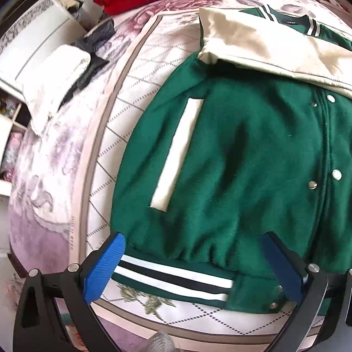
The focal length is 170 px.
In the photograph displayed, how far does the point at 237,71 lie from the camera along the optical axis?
0.686 ft

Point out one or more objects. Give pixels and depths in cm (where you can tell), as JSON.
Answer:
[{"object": "striped hem", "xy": [175, 276], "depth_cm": 16.0}, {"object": "white quilt", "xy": [115, 114], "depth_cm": 26.8}, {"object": "white cushion", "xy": [53, 78]}, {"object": "cream sleeve", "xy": [286, 57], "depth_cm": 16.7}, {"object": "green varsity jacket", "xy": [245, 168], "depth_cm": 16.8}]

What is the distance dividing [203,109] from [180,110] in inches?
1.22

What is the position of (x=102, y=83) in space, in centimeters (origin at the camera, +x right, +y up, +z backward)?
(-18.4, 22.3, -33.1)

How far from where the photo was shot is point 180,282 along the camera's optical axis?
0.510 ft

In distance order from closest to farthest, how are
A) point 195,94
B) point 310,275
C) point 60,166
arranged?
1. point 310,275
2. point 195,94
3. point 60,166

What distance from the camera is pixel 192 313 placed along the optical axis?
0.152 meters

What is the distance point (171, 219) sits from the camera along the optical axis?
0.575 feet

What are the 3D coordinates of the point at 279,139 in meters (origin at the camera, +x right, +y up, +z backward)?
(0.118, 0.045, -0.163)

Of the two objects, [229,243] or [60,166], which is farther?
[60,166]

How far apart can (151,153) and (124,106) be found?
0.419ft

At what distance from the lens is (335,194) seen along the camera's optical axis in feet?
0.406

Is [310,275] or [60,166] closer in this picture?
[310,275]

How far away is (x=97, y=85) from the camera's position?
1.110 feet

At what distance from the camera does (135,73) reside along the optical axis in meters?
0.294

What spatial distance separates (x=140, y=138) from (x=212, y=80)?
0.447 feet

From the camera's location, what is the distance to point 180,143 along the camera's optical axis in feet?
0.663

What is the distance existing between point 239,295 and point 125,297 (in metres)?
0.156
